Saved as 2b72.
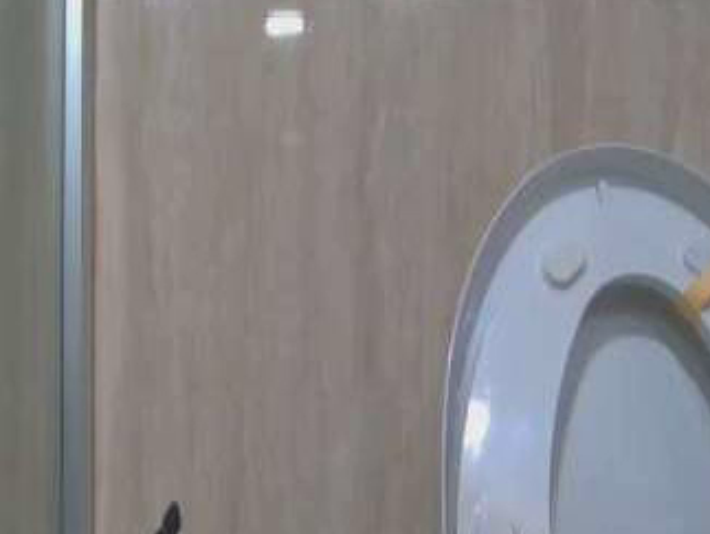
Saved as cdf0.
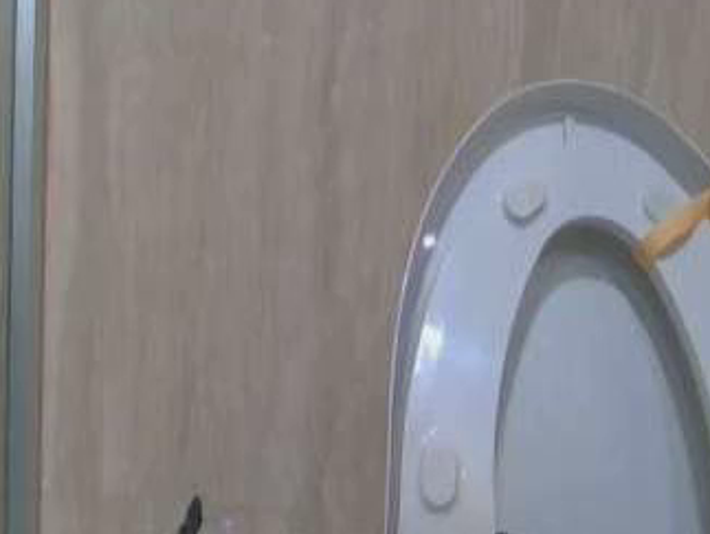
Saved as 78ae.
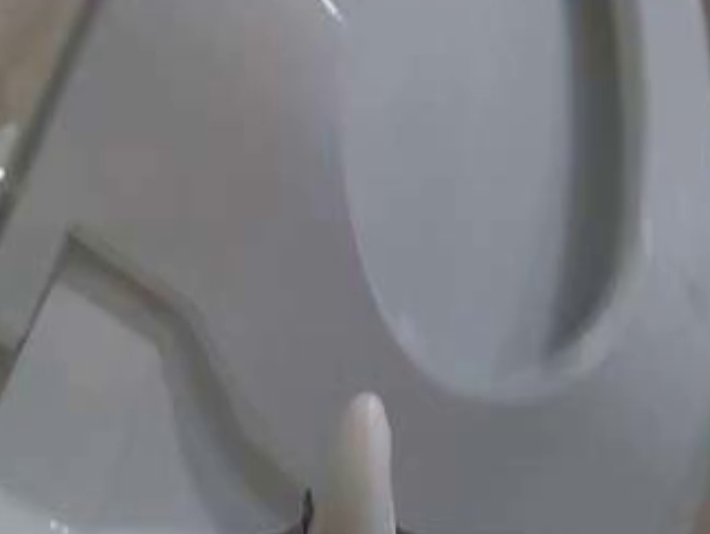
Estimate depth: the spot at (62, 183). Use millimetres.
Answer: 274 mm
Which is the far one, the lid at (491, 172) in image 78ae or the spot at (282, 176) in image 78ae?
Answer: the lid at (491, 172) in image 78ae
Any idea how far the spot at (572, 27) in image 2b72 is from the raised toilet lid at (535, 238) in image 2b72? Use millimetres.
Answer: 381 mm
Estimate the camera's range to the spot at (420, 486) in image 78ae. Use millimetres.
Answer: 340 mm
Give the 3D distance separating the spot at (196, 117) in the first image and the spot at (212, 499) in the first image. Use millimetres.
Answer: 376 mm
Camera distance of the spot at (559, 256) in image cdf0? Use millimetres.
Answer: 692 mm
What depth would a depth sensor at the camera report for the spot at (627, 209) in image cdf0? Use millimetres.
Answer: 685 mm
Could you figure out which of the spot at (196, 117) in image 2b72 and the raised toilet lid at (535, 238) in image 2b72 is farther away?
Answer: the spot at (196, 117) in image 2b72
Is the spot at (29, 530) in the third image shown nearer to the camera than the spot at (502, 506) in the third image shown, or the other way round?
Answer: the spot at (29, 530) in the third image shown
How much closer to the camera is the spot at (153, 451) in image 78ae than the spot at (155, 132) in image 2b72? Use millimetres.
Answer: 639 mm
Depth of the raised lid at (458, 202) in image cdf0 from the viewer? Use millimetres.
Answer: 681 mm
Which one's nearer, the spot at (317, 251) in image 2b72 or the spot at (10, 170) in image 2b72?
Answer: the spot at (10, 170) in image 2b72
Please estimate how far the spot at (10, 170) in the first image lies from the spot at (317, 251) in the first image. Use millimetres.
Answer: 376 mm
